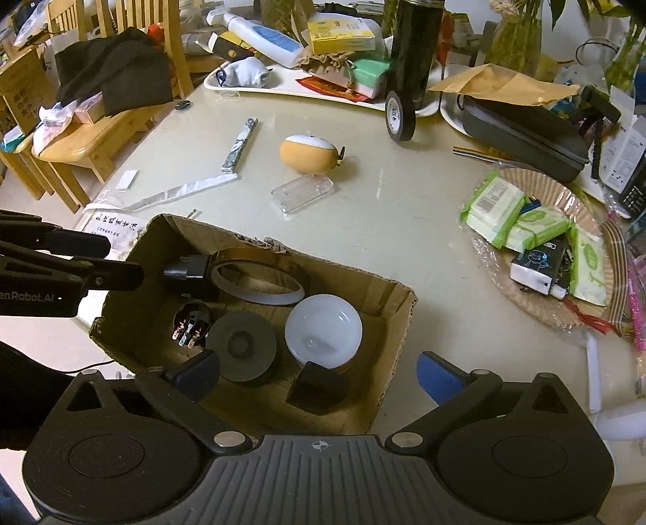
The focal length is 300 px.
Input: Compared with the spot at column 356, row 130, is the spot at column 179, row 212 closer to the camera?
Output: yes
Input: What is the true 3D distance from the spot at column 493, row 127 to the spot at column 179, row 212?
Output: 426 millimeters
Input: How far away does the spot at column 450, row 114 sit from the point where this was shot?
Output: 406 millimeters
